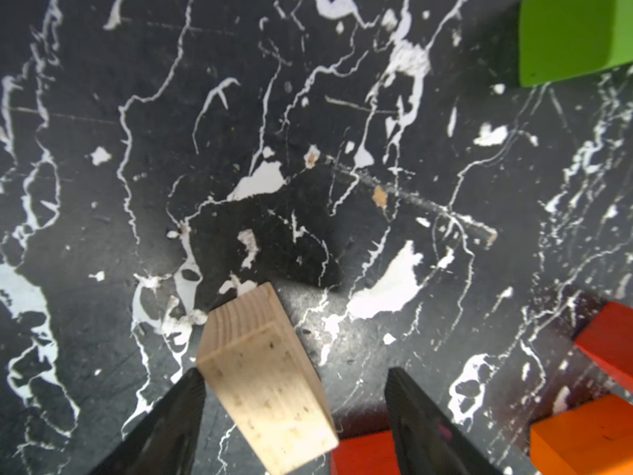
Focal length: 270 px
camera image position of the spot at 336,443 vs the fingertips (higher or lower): Lower.
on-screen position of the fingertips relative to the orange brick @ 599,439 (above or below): Above.
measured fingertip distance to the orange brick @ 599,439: 181 mm.
